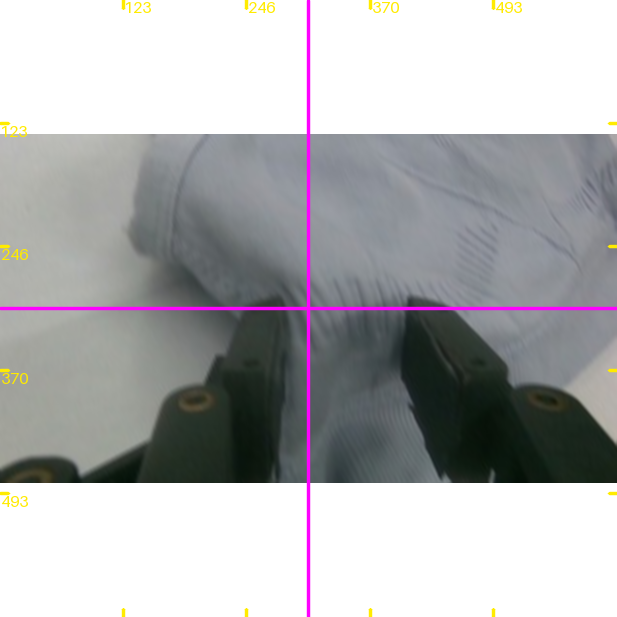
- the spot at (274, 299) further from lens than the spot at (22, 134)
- No.
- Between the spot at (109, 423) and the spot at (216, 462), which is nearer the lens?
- The spot at (216, 462).
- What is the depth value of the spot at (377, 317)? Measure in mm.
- ~98 millimetres.
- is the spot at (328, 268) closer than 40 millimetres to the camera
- No.
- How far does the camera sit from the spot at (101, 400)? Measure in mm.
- ~115 millimetres.
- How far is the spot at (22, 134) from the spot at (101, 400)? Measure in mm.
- ~94 millimetres.
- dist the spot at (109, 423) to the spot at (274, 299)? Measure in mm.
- ~59 millimetres.
